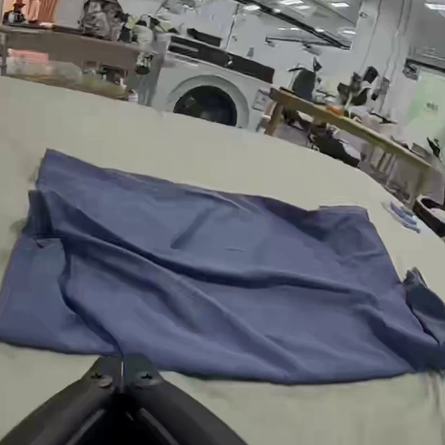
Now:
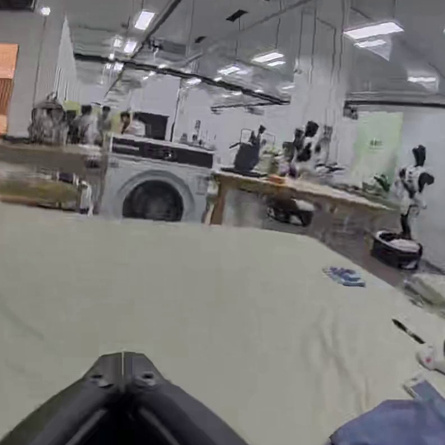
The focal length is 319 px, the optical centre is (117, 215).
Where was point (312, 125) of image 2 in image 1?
[372, 71]
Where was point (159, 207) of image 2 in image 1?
[210, 118]
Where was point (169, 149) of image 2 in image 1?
[230, 56]
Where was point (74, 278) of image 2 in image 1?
[127, 152]
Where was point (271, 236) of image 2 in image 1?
[329, 162]
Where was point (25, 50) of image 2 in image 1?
out of view
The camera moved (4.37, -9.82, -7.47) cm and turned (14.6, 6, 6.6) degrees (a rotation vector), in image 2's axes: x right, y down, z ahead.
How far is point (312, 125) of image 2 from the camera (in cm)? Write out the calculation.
In image 1: (372, 71)
Lens distortion: too large to triangulate
Estimated depth ≈ 403.9 cm
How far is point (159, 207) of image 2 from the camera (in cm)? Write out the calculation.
In image 1: (210, 118)
Lens distortion: too large to triangulate
Estimated depth ≈ 180.1 cm
